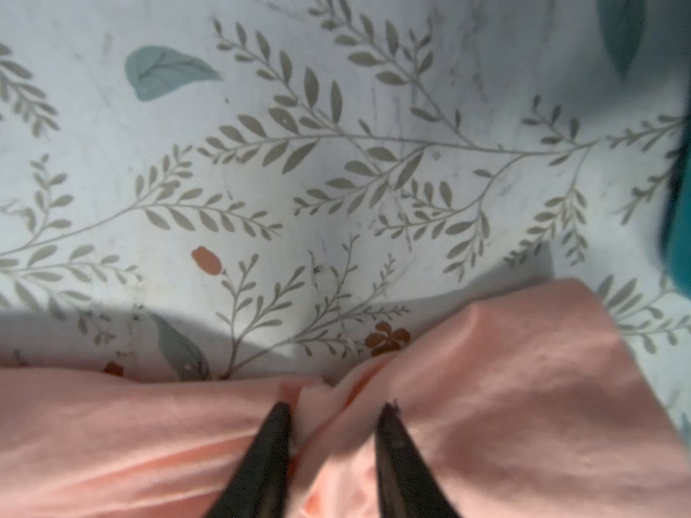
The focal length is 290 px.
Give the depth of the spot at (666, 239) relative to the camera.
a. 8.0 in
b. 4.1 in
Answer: b
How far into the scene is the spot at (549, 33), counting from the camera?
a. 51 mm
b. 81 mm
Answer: b
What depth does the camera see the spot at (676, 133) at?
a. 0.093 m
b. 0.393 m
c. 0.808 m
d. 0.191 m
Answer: a
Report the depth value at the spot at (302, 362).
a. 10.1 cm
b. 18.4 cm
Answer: a
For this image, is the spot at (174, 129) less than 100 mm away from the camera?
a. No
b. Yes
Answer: b
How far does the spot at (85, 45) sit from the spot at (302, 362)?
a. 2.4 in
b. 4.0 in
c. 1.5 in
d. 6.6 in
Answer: b
